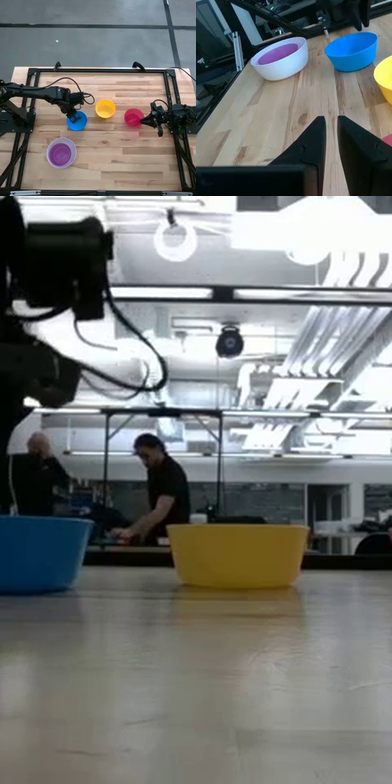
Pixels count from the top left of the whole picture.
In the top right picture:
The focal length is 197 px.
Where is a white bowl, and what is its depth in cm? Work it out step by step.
Location: (280, 66)
Edges: (256, 70), (307, 49)
Size in pixels = sqrt((307 - 256)^2 + (70 - 49)^2) = 55 px
Real size: about 14.3 cm
Depth = focal length * real size / size in pixels = 197 * 14.3 / 55 = 51.2 cm
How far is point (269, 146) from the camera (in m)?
0.324
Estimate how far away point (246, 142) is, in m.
0.350
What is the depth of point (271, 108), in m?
0.414
